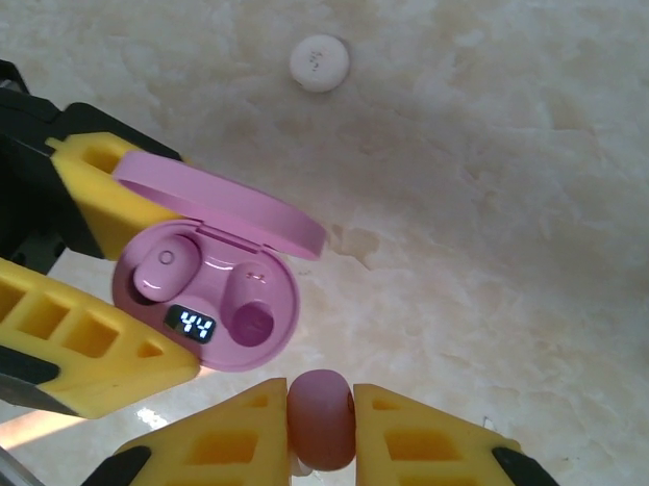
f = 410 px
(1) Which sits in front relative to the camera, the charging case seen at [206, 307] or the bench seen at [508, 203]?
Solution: The charging case
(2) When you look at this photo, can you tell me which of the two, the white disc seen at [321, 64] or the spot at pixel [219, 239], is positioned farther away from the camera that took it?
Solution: The white disc seen at [321, 64]
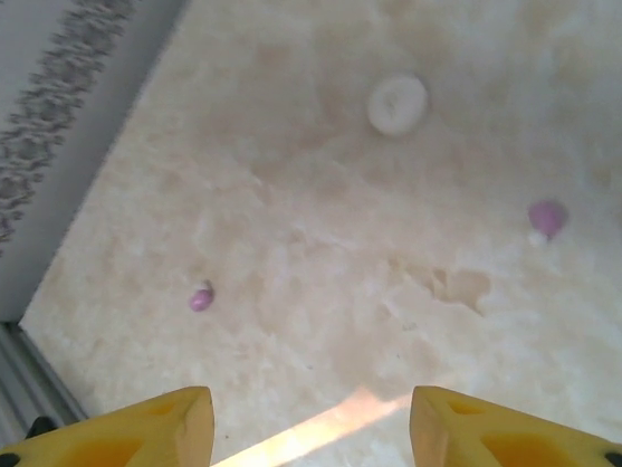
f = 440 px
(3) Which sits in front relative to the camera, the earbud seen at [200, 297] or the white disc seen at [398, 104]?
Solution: The white disc
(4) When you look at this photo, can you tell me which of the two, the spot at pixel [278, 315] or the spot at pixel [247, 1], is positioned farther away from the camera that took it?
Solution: The spot at pixel [247, 1]
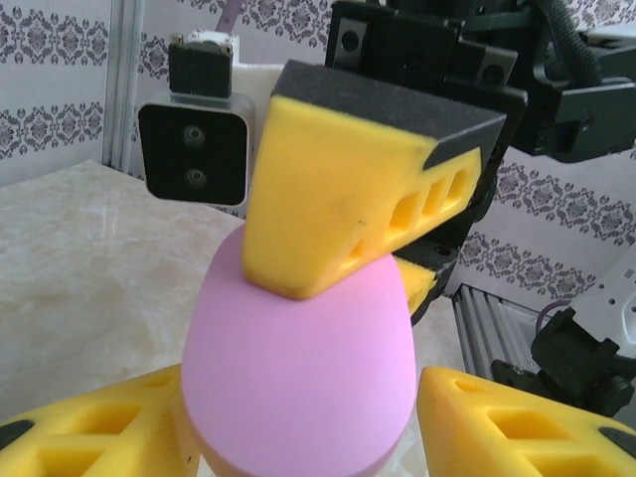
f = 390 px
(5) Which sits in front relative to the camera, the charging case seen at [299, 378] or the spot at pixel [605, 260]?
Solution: The charging case seen at [299, 378]
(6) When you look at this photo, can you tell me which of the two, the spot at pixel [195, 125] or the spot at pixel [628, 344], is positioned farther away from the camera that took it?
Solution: The spot at pixel [628, 344]
